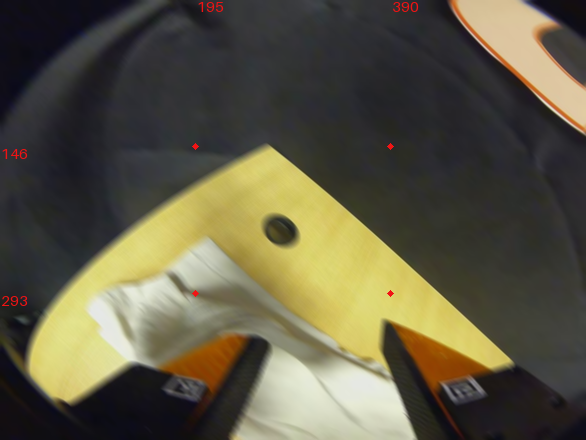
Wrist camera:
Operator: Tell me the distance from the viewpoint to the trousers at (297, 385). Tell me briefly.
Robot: Close to 22.5 cm.
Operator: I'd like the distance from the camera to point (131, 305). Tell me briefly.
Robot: Roughly 20.0 cm from the viewpoint.
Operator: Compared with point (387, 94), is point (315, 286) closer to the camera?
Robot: Nope
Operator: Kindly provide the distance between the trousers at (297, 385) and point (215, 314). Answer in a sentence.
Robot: It's about 14.5 cm.
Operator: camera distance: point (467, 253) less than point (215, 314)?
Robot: Nope
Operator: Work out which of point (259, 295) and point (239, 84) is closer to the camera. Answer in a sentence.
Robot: Point (259, 295) is closest.
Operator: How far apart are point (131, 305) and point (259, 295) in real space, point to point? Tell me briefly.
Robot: About 16.6 cm, straight-line.
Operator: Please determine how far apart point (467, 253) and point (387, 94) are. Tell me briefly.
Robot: Somewhere around 32.8 cm.
